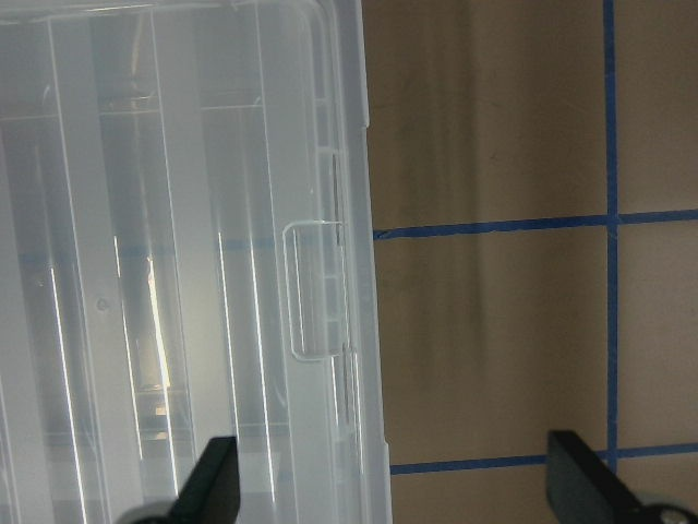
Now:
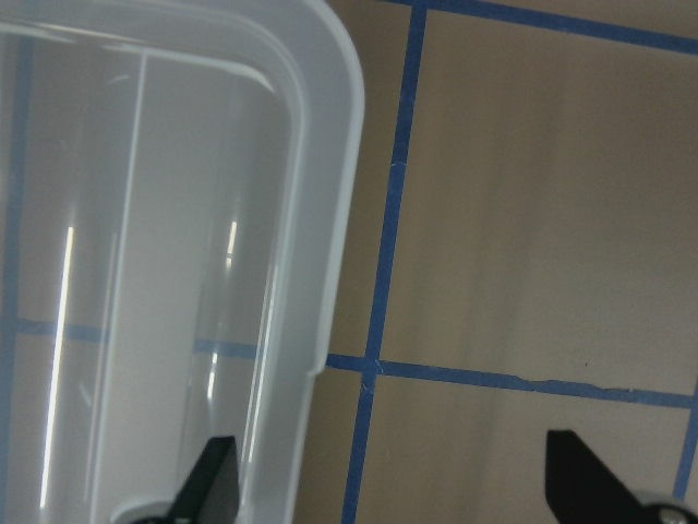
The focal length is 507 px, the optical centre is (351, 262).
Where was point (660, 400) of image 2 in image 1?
out of view
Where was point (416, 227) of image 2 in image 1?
[628, 116]
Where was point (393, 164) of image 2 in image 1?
[606, 75]
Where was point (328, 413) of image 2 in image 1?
[587, 259]
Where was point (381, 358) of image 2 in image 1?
[618, 213]
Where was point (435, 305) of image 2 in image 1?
[650, 168]
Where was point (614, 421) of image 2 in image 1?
out of view
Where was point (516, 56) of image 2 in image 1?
out of view
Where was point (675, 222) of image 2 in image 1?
out of view
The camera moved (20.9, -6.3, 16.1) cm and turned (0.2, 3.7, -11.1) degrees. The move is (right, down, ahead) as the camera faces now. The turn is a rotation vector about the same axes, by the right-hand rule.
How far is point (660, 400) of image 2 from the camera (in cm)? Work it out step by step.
Same point in image 1: out of view, so can't triangulate
Depth by eye ≈ 36.0 cm
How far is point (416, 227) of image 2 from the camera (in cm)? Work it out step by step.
Same point in image 1: (628, 116)
Lens distortion: small
Corrected for the turn = (628, 116) rotated by (-0.2, -3.7, 11.1) degrees = (608, 174)
Parallax in x = 608 - 416 = 192 px
Pixels from centre = 608 - 351 = 257 px
Depth = (focal length · move right - pixels from centre · move ahead) / parallax = (507 · 20.9 - 257 · 16.1) / 192 = (10596.3 - 4137.7) / 192 = 6458.6 / 192 = 33.6 cm
